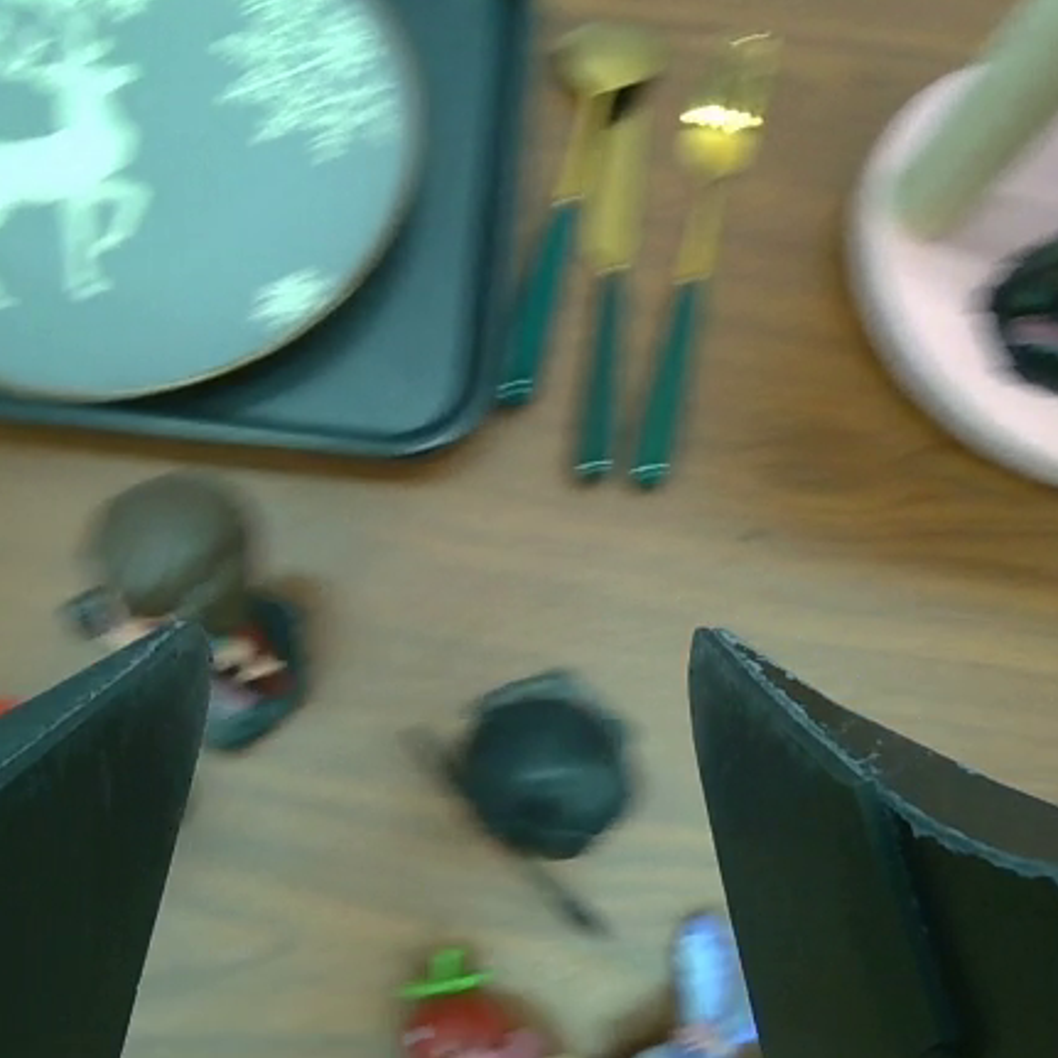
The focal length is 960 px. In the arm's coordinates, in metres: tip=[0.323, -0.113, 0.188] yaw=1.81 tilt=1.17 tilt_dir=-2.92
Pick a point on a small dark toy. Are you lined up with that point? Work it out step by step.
Small dark toy: pixel (541, 759)
Spot straight below the gripper: (439, 735)
Gap right in the image ≈ 0.023 m
Gap up in the image ≈ -0.012 m
Image right, in the arm's axes = (cos(yaw), sin(yaw)) = (cos(1.81), sin(1.81)) = (-0.237, 0.972)
Image up, in the arm's axes = (-sin(yaw), cos(yaw)) = (-0.972, -0.237)
Move = gap right × image right + gap up × image up = 0.023 × (-0.237, 0.972) + (-0.012) × (-0.972, -0.237) = (0.006, 0.025) m
New position = tip + move = (0.323, -0.113) + (0.006, 0.025) = (0.329, -0.088) m
Length of the move = √(0.006² + 0.025²) = 0.026 m
Lined up (within 0.02 m)? 0.026 ≥ 0.02, so no
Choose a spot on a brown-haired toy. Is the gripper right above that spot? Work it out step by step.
Brown-haired toy: pixel (177, 583)
Spot straight below the gripper: (439, 735)
Gap right in the image ≈ -0.065 m
Gap up in the image ≈ 0.029 m
Image right, in the arm's axes = (cos(yaw), sin(yaw)) = (cos(1.81), sin(1.81)) = (-0.237, 0.972)
Image up, in the arm's axes = (-sin(yaw), cos(yaw)) = (-0.972, -0.237)
Move = gap right × image right + gap up × image up = -0.065 × (-0.237, 0.972) + 0.029 × (-0.972, -0.237) = (-0.013, -0.070) m
New position = tip + move = (0.323, -0.113) + (-0.013, -0.070) = (0.310, -0.183) m
Length of the move = √((-0.013)² + (-0.070)²) = 0.071 m
Lined up (within 0.02 m)? 0.071 ≥ 0.02, so no
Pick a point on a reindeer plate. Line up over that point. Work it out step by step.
Reindeer plate: pixel (104, 141)
Spot straight below the gripper: (439, 735)
Gap right in the image ≈ -0.132 m
Gap up in the image ≈ 0.215 m
Image right, in the arm's axes = (cos(yaw), sin(yaw)) = (cos(1.81), sin(1.81)) = (-0.237, 0.972)
Image up, in the arm's axes = (-sin(yaw), cos(yaw)) = (-0.972, -0.237)
Move = gap right × image right + gap up × image up = -0.132 × (-0.237, 0.972) + 0.215 × (-0.972, -0.237) = (-0.178, -0.179) m
New position = tip + move = (0.323, -0.113) + (-0.178, -0.179) = (0.145, -0.292) m
Length of the move = √((-0.178)² + (-0.179)²) = 0.252 m
Already lined up (within 0.02 m)? 0.252 ≥ 0.02, so no
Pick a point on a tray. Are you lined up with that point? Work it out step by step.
Tray: pixel (465, 374)
Spot straight below the gripper: (439, 735)
Gap right in the image ≈ 0.006 m
Gap up in the image ≈ 0.126 m
Image right, in the arm's axes = (cos(yaw), sin(yaw)) = (cos(1.81), sin(1.81)) = (-0.237, 0.972)
Image up, in the arm's axes = (-sin(yaw), cos(yaw)) = (-0.972, -0.237)
Move = gap right × image right + gap up × image up = 0.006 × (-0.237, 0.972) + 0.126 × (-0.972, -0.237) = (-0.124, -0.024) m
New position = tip + move = (0.323, -0.113) + (-0.124, -0.024) = (0.199, -0.137) m
Length of the move = √((-0.124)² + (-0.024)²) = 0.126 m
Lined up (within 0.02 m)? 0.126 ≥ 0.02, so no
